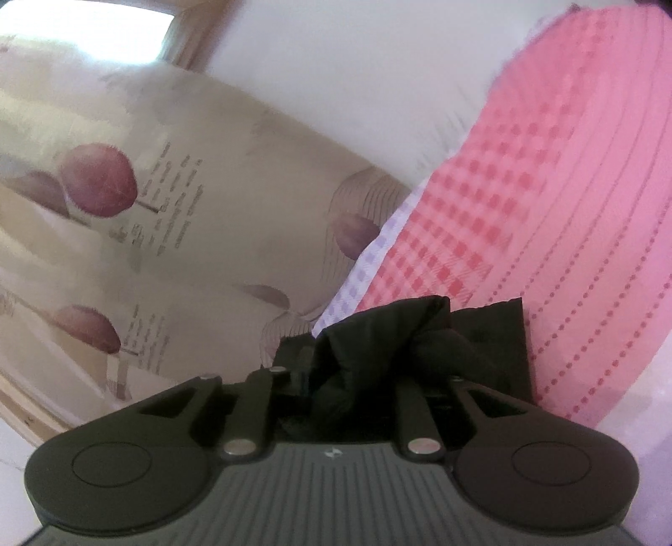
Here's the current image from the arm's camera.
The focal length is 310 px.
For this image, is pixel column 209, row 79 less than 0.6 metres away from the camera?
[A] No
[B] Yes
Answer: B
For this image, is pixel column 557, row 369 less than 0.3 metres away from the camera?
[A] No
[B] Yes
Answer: B
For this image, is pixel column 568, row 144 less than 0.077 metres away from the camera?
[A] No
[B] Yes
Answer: A
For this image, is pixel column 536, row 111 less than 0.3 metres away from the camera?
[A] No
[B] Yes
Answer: B
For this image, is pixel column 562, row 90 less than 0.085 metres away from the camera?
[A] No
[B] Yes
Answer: A
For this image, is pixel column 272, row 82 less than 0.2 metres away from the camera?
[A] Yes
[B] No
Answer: B
